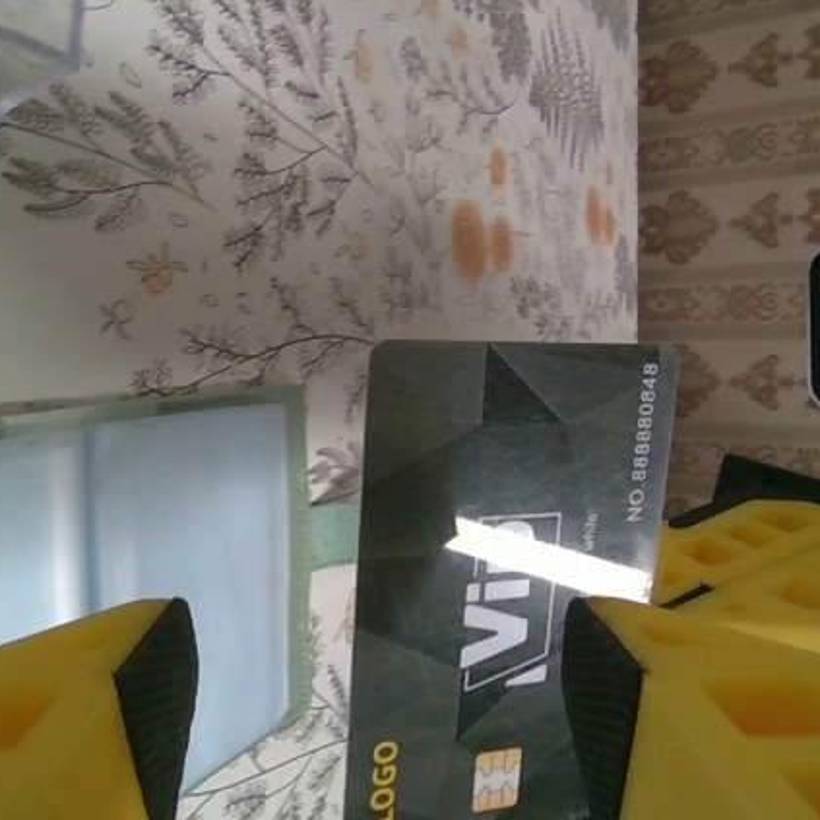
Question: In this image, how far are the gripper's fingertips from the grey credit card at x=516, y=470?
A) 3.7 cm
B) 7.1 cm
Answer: A

